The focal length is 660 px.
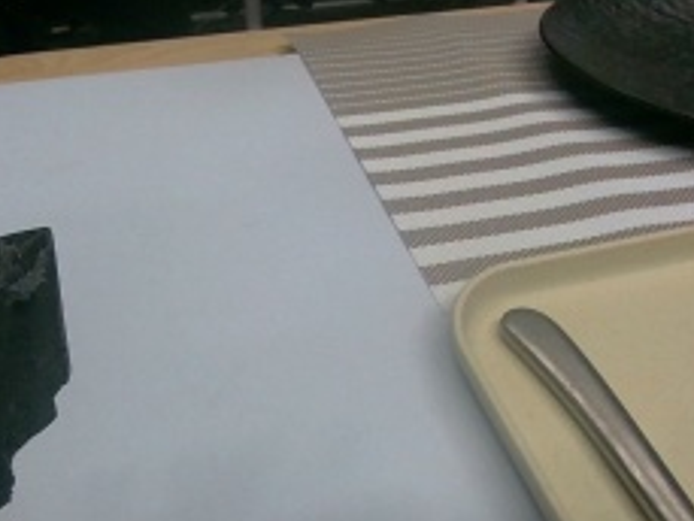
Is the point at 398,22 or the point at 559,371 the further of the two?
the point at 398,22

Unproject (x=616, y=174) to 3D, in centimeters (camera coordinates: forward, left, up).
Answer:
(30.7, -12.5, 4.0)

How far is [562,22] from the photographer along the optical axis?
396 millimetres

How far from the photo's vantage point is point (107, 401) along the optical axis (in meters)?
0.20

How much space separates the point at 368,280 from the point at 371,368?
4.3 cm

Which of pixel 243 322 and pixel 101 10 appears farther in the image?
pixel 101 10

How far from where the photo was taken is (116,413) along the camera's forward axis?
0.20m

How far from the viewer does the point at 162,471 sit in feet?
0.61

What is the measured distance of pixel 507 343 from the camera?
219mm

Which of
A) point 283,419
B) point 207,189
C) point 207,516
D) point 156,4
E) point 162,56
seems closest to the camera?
point 207,516

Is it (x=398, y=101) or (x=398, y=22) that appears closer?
(x=398, y=101)

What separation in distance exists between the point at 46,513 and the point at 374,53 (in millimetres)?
324

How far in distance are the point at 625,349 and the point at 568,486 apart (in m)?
0.06

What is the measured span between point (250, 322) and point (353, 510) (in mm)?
78

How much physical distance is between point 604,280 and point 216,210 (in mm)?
158

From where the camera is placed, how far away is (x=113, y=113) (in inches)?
13.68

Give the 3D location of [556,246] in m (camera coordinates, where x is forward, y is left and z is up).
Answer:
(0.266, -0.084, 0.006)

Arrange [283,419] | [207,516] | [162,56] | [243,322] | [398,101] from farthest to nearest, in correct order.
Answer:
[162,56], [398,101], [243,322], [283,419], [207,516]

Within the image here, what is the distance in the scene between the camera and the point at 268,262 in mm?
257

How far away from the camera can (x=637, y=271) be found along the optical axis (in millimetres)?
248

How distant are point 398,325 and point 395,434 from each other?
4.5 centimetres

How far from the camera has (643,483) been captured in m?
0.18

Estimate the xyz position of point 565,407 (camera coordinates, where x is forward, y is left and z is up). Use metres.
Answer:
(0.201, -0.065, -0.044)
